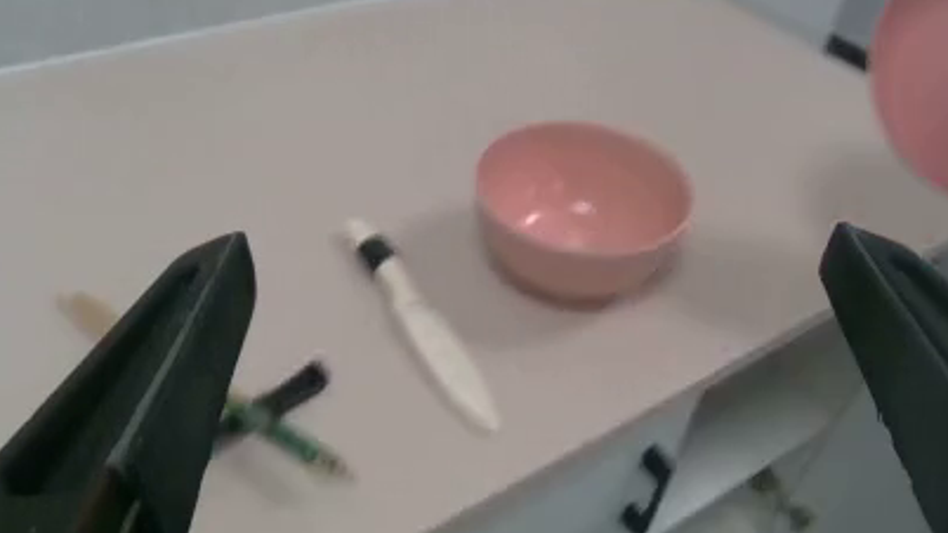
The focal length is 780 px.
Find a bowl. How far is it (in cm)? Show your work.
Pixel: (586, 194)
Edges: (479, 212), (689, 212)
Apparent size = 689 − 479 = 210 px
Real size ≈ 14.1 cm
Depth = focal length × real size ÷ apparent size = 780 × 14.1 ÷ 210 = 52.4 cm
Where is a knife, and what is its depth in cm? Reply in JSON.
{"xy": [437, 350], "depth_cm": 46.0}
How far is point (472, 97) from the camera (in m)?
0.71
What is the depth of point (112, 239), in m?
0.52
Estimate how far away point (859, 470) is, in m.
0.94
